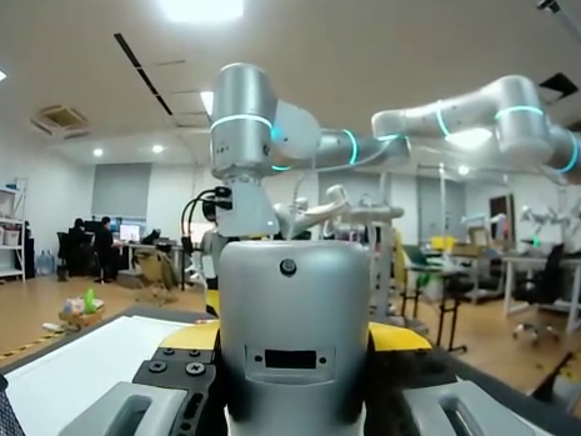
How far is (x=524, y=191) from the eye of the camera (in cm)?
353.1

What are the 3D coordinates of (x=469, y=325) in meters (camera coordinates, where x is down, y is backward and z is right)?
(1.210, -2.271, 1.965)

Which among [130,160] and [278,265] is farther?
[130,160]

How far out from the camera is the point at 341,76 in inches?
97.59

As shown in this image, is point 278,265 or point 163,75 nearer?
point 278,265

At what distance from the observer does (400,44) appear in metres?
1.822

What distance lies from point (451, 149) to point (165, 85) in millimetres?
4420

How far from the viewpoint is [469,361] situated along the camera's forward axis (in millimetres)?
1490

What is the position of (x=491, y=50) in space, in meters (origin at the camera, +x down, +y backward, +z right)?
(-1.522, -1.507, 1.814)

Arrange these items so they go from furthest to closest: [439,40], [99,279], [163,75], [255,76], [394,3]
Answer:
[99,279]
[163,75]
[439,40]
[394,3]
[255,76]

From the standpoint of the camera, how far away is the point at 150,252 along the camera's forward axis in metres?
3.194

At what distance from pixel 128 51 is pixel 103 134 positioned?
2399 mm

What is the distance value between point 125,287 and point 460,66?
18.055 feet

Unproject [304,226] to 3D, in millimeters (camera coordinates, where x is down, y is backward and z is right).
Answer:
(54, -1610, 83)

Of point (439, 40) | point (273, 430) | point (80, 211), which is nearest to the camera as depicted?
point (273, 430)

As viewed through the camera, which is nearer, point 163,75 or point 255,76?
point 255,76

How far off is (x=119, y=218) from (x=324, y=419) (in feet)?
18.835

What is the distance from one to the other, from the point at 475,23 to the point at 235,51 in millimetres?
2147

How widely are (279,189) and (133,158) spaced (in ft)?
10.166

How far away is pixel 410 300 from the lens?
298.3cm

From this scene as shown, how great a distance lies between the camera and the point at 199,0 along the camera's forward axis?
132.1 centimetres

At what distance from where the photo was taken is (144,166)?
480.3cm

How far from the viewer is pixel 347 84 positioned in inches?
102.51
